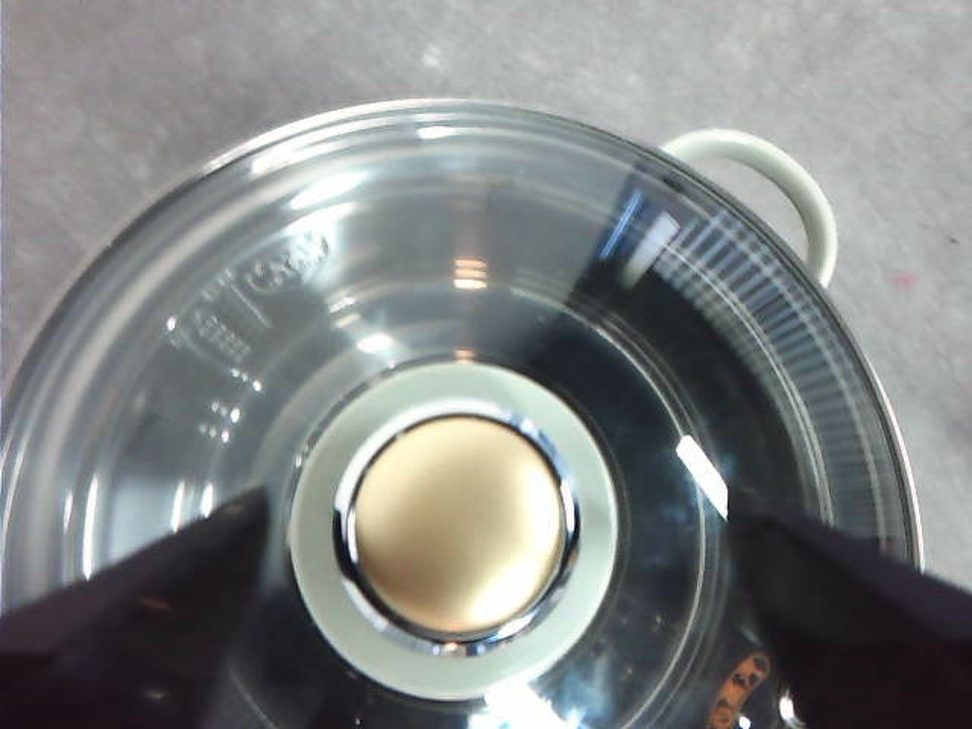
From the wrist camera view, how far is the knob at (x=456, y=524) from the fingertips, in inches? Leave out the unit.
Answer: 0.3
